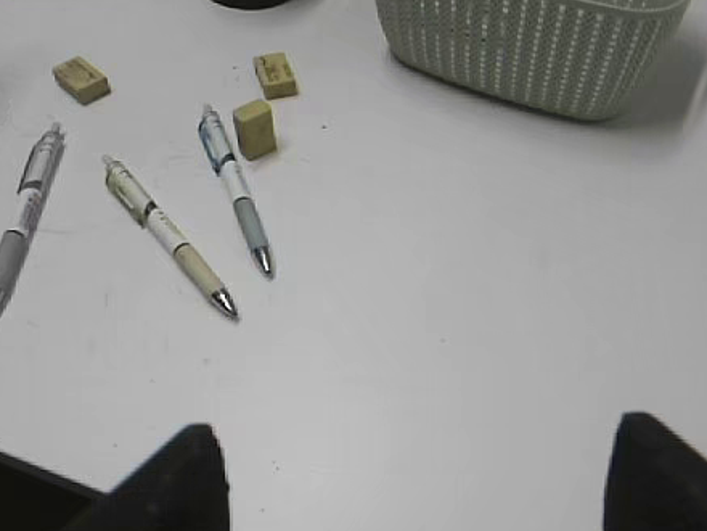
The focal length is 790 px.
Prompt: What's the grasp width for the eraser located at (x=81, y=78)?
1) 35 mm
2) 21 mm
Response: 1) 35 mm

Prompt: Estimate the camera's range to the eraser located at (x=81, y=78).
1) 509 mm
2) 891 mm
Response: 1) 509 mm

